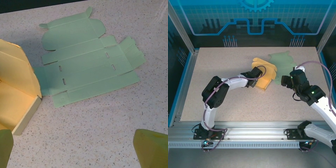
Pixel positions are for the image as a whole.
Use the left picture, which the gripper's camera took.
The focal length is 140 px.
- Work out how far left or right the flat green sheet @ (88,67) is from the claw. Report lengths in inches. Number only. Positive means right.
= 1.8
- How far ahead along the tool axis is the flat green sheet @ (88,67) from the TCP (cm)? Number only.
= 30.9
